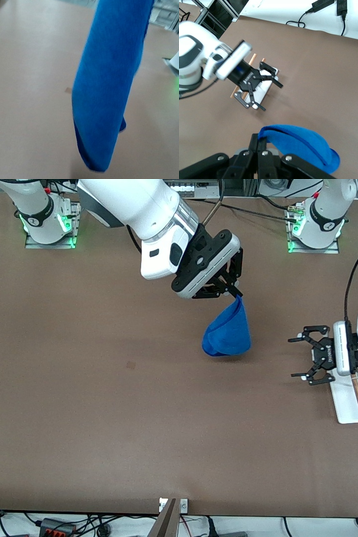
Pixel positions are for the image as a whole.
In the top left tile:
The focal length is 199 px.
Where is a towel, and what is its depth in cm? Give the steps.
Pixel: (110, 80)
Opposite edges: (77, 71), (131, 84)
Span in the image = √((131 - 77)² + (84 - 71)²) = 56 px
Actual span ≈ 6.5 cm
Distance = focal length · actual span / span in the image = 199 · 6.5 / 56 = 23.1 cm
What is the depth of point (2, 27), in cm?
92.3
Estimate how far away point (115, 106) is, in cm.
23.2
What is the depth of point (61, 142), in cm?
48.0
